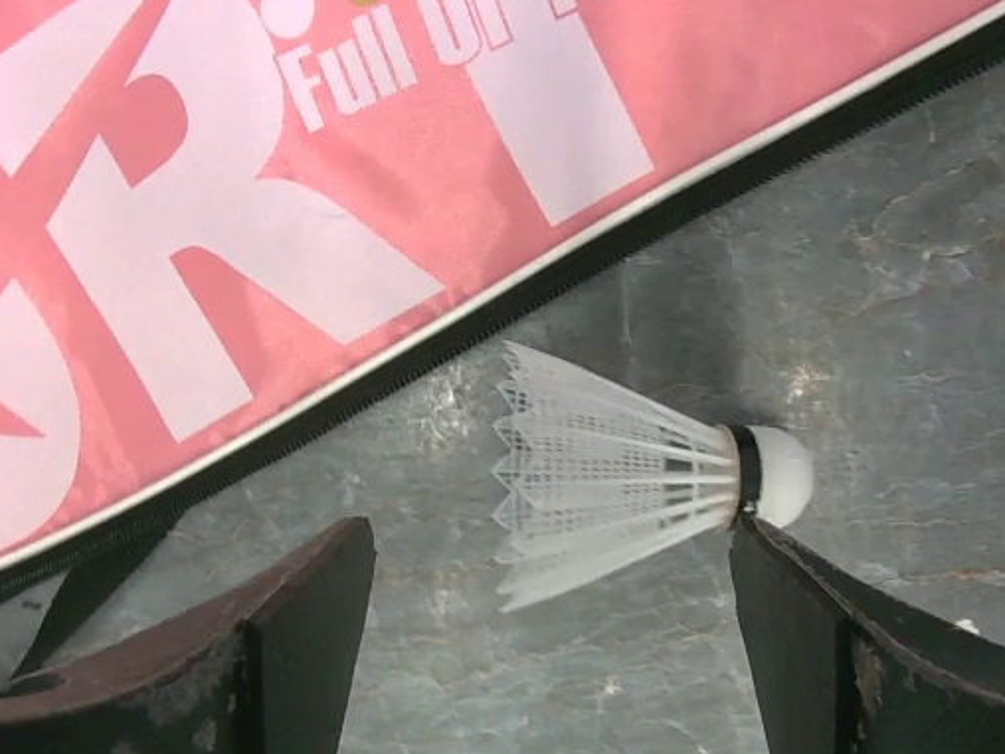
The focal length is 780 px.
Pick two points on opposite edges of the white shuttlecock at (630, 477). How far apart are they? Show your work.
Actual size ≈ 8.3 cm
Edge pixels: (499, 477), (812, 477)
Apparent size = 812 - 499 = 313 px
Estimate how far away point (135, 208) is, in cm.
19.2
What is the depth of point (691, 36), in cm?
16.8
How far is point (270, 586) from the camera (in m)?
0.107
